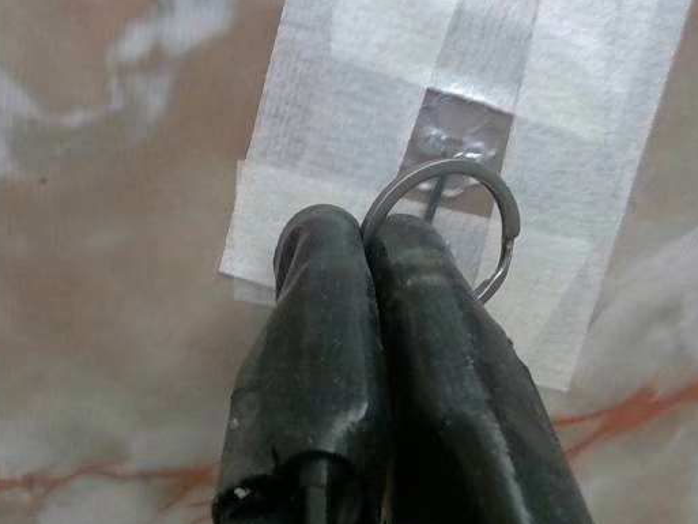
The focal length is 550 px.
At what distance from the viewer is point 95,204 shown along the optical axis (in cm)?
12.1

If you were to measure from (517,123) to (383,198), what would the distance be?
0.116 ft

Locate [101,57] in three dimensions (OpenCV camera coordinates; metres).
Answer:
(-0.052, -0.042, 0.110)

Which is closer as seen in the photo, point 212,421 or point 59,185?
point 59,185

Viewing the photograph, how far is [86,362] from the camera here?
0.136m

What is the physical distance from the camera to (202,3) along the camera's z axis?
108mm

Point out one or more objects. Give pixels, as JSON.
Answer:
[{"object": "key ring", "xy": [444, 223]}]

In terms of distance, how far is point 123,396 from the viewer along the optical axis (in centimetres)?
14.1

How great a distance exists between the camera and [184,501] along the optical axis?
6.20 inches

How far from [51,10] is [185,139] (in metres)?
0.036

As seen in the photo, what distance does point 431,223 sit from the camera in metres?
0.132

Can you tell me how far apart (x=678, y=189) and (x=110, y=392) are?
15.2 cm

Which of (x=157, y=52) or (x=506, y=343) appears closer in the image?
(x=506, y=343)

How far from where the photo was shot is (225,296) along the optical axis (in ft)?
0.438

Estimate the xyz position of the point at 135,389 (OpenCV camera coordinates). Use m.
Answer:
(-0.056, 0.033, 0.141)

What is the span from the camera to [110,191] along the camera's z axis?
12.1cm

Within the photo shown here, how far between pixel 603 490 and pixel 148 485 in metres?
0.138

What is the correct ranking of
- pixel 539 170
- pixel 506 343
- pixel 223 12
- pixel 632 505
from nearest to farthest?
pixel 506 343
pixel 223 12
pixel 539 170
pixel 632 505
